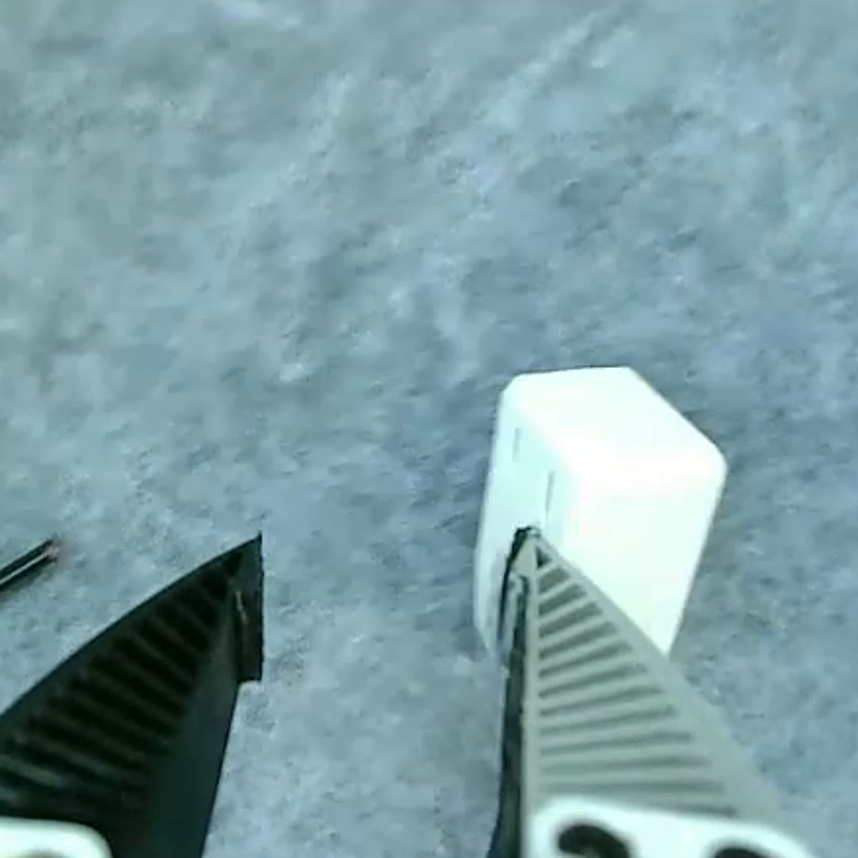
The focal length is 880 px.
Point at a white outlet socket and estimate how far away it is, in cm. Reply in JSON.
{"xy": [602, 487], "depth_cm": 11.7}
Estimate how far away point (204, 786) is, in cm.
10.7
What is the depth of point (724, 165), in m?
0.126
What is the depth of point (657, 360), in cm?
13.8
